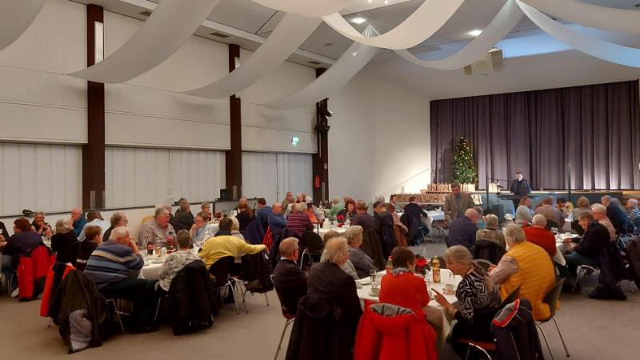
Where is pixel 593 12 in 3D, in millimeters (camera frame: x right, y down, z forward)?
(3748, -2299, 7262)

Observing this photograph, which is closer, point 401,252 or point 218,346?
point 401,252

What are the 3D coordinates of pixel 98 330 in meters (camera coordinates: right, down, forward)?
(-2.17, 1.47, 5.20)

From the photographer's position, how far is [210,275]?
5.71 m

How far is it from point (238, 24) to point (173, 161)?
3258mm

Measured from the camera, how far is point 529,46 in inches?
560

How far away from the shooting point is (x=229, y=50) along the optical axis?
12453mm

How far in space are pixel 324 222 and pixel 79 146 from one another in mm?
4704

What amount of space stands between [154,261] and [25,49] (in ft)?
16.3

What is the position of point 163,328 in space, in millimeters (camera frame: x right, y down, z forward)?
(-1661, 1576, 5621)

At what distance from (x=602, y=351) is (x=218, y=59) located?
9.92 meters

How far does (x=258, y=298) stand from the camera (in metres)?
6.89

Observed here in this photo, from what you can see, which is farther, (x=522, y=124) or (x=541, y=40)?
(x=522, y=124)

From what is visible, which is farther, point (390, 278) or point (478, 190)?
point (478, 190)

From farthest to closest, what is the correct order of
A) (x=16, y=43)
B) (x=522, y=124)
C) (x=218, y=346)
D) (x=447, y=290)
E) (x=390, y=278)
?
(x=522, y=124) > (x=16, y=43) > (x=218, y=346) > (x=447, y=290) > (x=390, y=278)

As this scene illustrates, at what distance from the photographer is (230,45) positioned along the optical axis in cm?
1244

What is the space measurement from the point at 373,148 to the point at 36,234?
11449mm

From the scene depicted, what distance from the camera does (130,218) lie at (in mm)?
8984

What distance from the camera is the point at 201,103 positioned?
462 inches

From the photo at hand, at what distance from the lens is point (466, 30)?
12117 millimetres

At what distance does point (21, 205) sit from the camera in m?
9.00

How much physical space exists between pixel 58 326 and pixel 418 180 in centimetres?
1442

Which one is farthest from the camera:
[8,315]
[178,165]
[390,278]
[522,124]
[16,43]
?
[522,124]
